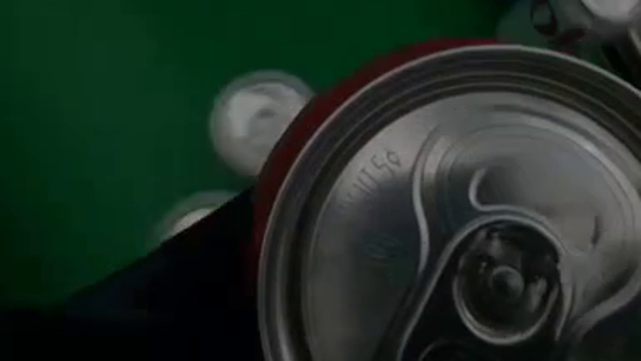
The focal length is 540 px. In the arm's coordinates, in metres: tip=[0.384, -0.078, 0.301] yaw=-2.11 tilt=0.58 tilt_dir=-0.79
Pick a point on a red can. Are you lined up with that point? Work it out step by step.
Red can: pixel (496, 228)
Going straight down, the gripper lands at: (439, 196)
Offset right in the picture ~ -0.003 m
Offset up in the picture ~ -0.005 m
Picture right, in the arm's axes = (cos(yaw), sin(yaw)) = (cos(-2.11), sin(-2.11)) = (-0.513, -0.858)
Picture up, in the arm's axes = (-sin(yaw), cos(yaw)) = (0.858, -0.513)
Move = offset right * picture right + offset up * picture up = -0.003 * (-0.513, -0.858) + (-0.005) * (0.858, -0.513) = (-0.003, 0.005) m
Target = tip + move = (0.384, -0.078) + (-0.003, 0.005) = (0.381, -0.073) m
Distance to move = sqrt((-0.003)**2 + 0.005**2) = 0.006 m
Lined up (within 0.02 m)? 0.006 < 0.02, so yes
